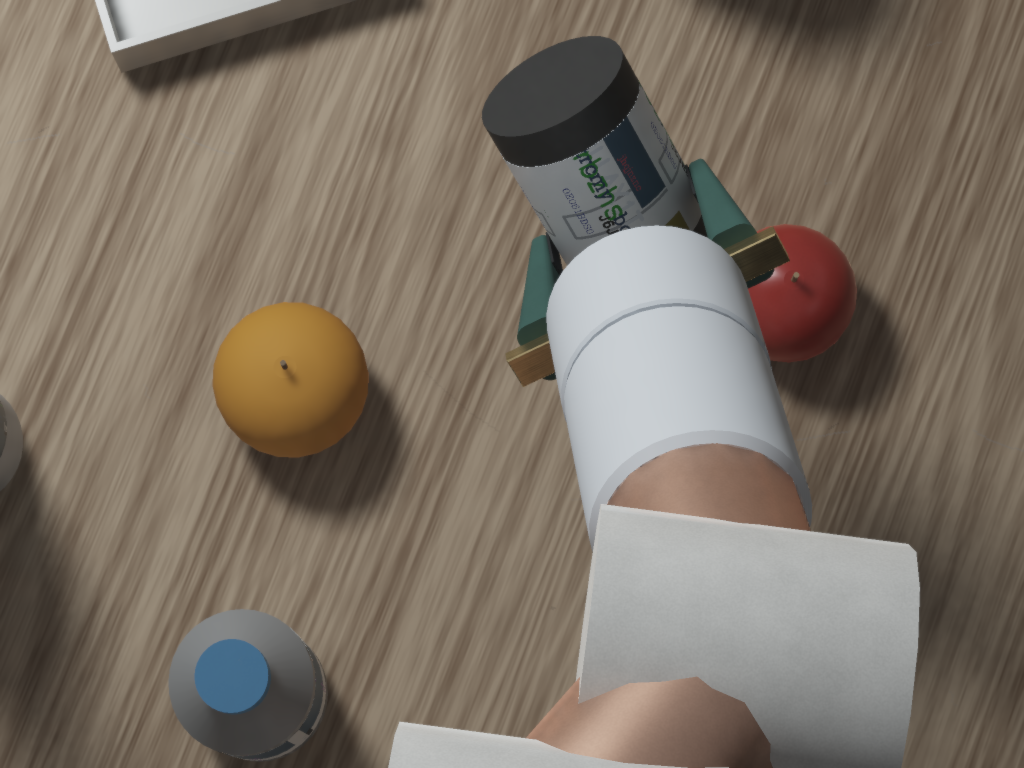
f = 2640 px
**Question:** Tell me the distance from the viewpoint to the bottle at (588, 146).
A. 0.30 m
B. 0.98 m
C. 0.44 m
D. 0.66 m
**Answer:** B. 0.98 m

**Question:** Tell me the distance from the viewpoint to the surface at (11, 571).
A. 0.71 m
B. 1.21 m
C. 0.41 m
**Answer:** B. 1.21 m

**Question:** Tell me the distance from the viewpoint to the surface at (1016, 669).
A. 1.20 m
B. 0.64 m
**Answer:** A. 1.20 m

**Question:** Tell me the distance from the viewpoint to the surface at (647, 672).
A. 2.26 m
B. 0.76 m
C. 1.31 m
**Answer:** B. 0.76 m

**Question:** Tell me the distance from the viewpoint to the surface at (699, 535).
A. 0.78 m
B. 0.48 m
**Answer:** A. 0.78 m

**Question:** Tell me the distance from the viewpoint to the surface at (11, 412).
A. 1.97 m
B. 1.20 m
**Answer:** B. 1.20 m

